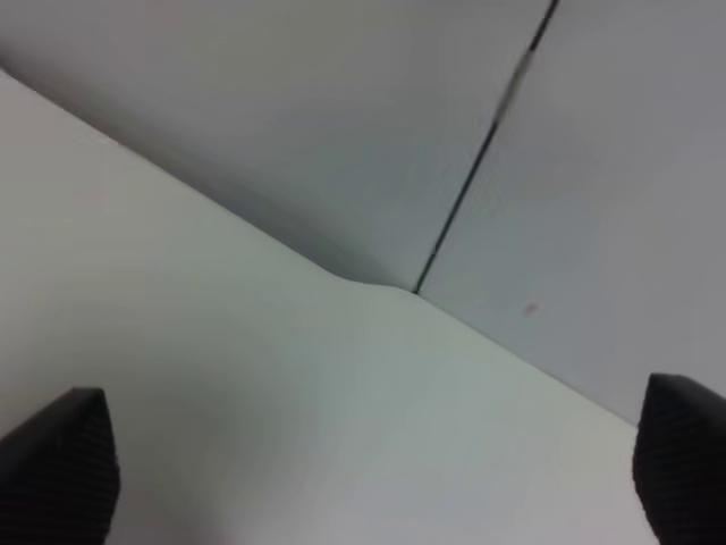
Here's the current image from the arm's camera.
The camera is separated from the surface at x=610, y=519 by 397 mm.
The distance from the camera to the surface at x=293, y=384 comes out to 405 mm.
The depth of the surface at x=523, y=112 is 360 mm.
Between the surface at x=438, y=165 and the surface at x=572, y=26, the one that lies farther from the camera is the surface at x=438, y=165.
From the lens, the surface at x=243, y=136 is about 483 mm away.
